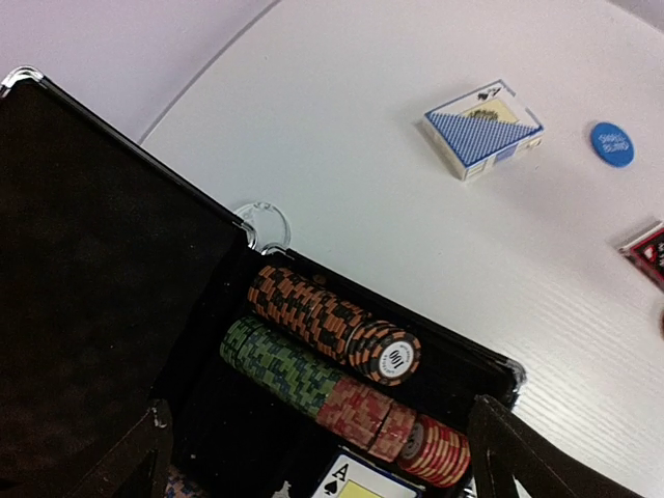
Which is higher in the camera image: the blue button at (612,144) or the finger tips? the blue button at (612,144)
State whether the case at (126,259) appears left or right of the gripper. left
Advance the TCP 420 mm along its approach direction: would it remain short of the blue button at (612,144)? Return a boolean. false
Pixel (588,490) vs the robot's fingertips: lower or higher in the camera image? lower
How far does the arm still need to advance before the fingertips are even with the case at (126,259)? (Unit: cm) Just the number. 12.4
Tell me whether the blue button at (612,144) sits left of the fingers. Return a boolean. false
